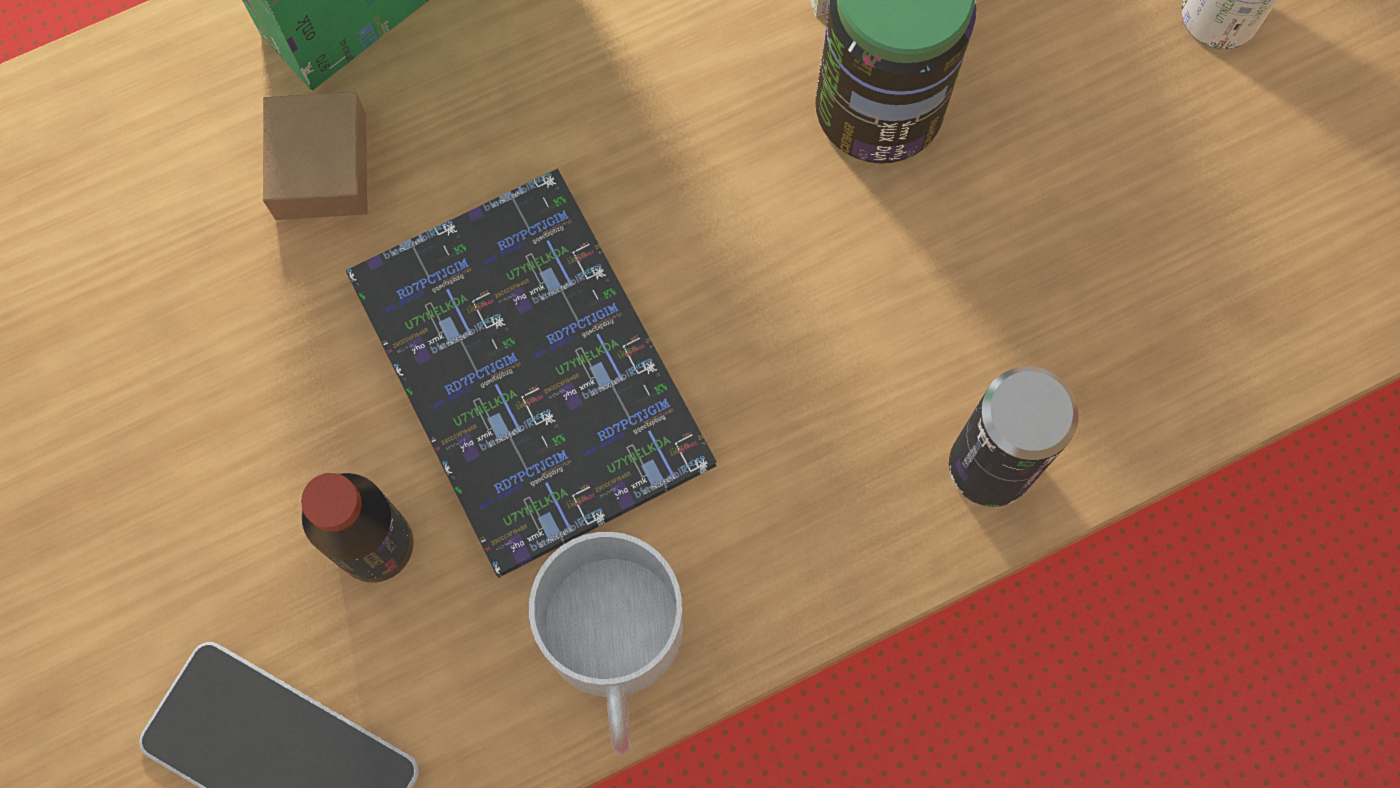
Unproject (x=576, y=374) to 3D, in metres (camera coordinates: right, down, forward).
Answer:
(-0.077, -0.012, 1.036)

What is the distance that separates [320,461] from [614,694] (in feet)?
0.822

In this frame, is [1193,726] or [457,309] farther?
[1193,726]

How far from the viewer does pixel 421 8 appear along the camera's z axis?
1118mm

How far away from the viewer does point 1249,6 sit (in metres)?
1.050

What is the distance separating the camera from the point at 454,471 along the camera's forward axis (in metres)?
1.019

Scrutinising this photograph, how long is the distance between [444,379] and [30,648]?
29.6 cm

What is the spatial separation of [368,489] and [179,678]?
0.183 meters

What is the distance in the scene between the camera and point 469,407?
1.030 meters

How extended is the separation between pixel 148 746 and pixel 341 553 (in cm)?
18.2

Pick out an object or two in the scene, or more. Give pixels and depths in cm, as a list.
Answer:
- bottle [356, 526]: 91.0 cm
- box [314, 156]: 105.1 cm

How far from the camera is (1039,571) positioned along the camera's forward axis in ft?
5.351

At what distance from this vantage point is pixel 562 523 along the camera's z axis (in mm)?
1010

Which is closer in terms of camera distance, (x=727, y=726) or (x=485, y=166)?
(x=485, y=166)

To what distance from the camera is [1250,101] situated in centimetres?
109.9

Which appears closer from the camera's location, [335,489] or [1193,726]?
[335,489]

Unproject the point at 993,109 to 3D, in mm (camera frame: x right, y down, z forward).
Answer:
(195, -189, 1098)

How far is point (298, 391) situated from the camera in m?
1.045
